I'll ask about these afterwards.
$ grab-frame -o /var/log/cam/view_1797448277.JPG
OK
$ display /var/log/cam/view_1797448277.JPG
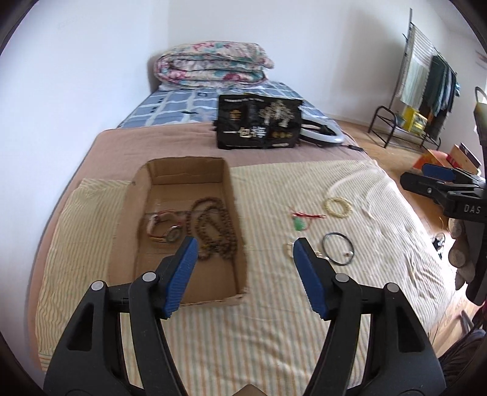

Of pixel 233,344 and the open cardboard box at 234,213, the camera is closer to pixel 233,344.
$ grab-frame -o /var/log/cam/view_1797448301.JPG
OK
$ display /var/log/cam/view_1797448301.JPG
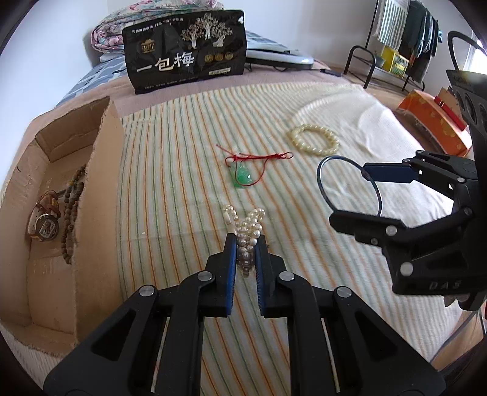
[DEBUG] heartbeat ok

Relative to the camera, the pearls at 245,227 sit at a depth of 13.2 centimeters.
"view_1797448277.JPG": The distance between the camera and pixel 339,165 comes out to 49.4 centimeters.
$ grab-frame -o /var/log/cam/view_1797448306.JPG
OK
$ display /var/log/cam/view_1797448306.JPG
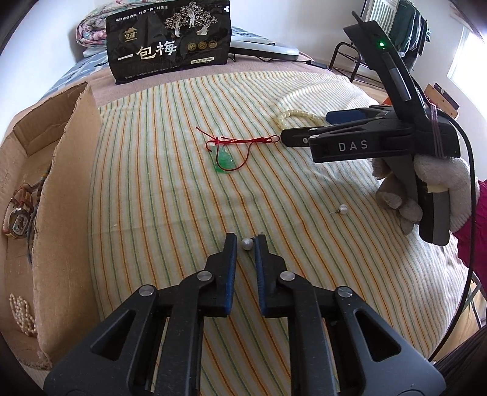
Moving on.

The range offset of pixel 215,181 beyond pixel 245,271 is 3.5 centimeters.
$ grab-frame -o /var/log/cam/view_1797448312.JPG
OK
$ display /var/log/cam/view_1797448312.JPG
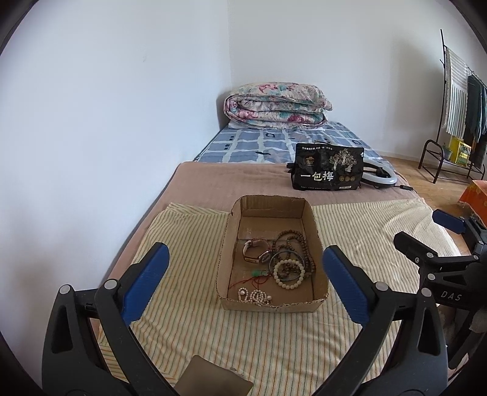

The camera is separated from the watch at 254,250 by 38.0 centimeters.
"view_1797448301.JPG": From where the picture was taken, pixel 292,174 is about 18.5 centimeters away.
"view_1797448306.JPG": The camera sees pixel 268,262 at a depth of 8.4 centimeters.
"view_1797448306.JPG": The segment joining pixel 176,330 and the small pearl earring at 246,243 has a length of 8.1 centimeters.
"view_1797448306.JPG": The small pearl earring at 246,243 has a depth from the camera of 12.0 centimeters.
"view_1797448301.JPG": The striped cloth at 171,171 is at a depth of 17.9 centimeters.
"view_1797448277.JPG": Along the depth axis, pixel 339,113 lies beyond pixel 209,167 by 142.2 centimeters.
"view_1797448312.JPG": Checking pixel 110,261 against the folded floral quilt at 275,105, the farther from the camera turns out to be the folded floral quilt at 275,105.
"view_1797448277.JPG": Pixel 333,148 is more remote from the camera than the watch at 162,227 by 28.6 centimeters.
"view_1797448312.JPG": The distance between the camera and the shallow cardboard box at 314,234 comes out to 35.1 centimeters.
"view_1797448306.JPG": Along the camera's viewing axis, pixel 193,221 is 12.7 centimeters out.
